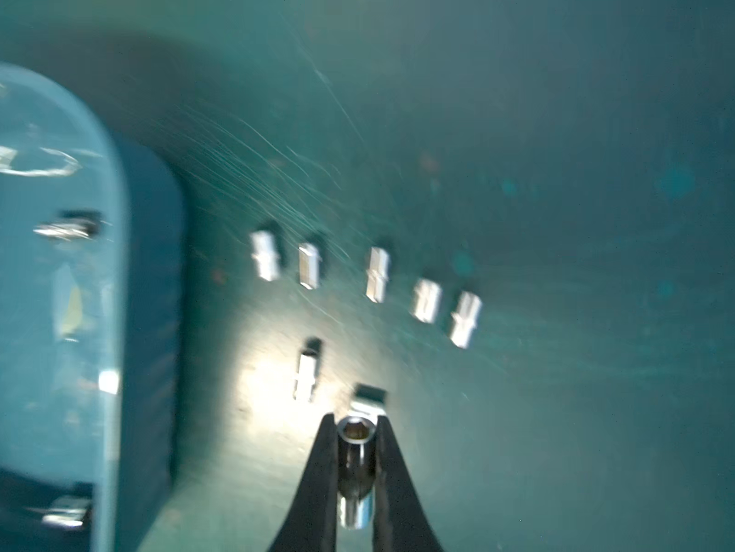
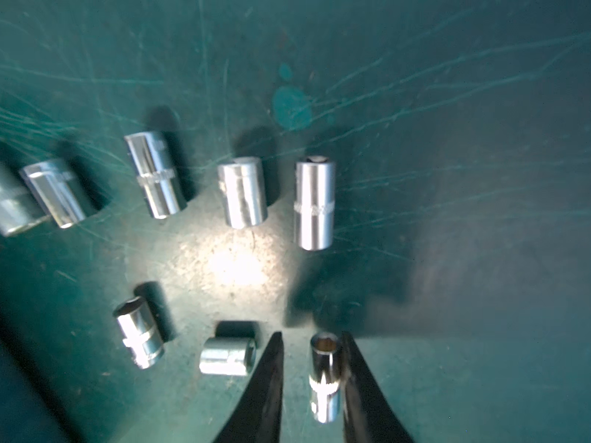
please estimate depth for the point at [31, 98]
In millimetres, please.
85
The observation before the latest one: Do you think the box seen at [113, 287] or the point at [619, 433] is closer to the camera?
box seen at [113, 287]
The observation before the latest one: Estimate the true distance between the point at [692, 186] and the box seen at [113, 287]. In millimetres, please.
277
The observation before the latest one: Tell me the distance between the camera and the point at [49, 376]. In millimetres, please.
173
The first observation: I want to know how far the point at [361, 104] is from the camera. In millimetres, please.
168
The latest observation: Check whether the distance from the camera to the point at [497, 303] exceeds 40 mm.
yes
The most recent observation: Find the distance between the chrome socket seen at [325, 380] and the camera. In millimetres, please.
88
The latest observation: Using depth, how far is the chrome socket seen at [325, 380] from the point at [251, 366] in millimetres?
32
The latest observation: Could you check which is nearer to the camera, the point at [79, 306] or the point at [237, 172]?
point at [237, 172]
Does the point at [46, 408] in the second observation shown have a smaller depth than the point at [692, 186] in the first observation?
yes
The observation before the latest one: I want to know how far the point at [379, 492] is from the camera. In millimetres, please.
71
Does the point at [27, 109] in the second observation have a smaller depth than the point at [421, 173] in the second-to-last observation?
yes
